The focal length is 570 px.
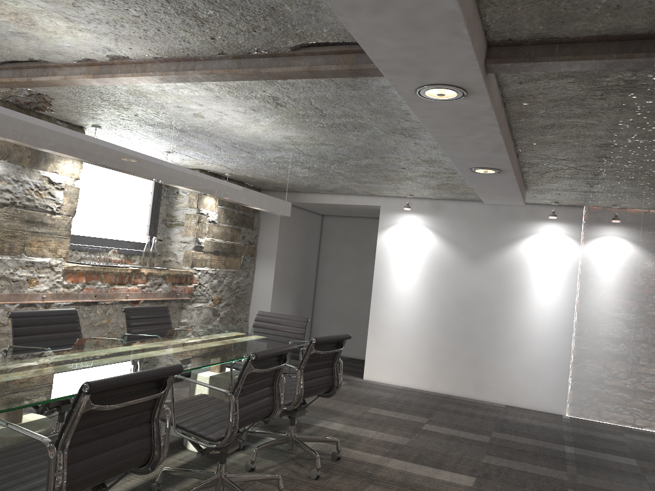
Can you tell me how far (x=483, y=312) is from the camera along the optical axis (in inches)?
242

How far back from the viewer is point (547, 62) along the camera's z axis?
201 cm

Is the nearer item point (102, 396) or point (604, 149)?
point (102, 396)

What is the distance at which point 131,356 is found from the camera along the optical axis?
9.40 feet

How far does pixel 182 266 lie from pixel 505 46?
15.0 ft

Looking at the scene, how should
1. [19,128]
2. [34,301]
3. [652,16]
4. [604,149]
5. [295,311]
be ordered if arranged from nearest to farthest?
[652,16], [19,128], [604,149], [34,301], [295,311]

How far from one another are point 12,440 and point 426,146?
2.92m

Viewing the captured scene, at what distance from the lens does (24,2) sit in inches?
85.5

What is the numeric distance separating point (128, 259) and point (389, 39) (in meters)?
4.44

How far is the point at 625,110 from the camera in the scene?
2.47 metres

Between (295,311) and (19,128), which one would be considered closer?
(19,128)

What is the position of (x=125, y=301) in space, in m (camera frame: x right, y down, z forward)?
(-1.80, 0.50, 5.05)

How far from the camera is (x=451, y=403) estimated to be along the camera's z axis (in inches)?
228

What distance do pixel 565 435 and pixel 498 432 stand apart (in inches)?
26.0

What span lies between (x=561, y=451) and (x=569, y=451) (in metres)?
0.08

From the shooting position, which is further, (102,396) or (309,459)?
(309,459)

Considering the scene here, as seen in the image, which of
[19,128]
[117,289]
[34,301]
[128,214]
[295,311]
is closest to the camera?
[19,128]

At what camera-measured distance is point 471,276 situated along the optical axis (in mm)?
6217

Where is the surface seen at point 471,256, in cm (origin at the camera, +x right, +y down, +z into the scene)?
(158, 12, 623)

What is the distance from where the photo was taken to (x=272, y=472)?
3.39 m

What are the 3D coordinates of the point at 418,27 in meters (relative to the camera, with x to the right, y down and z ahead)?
(0.27, -0.66, 1.72)

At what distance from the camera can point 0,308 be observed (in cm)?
392

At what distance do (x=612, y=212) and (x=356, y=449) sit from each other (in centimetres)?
236
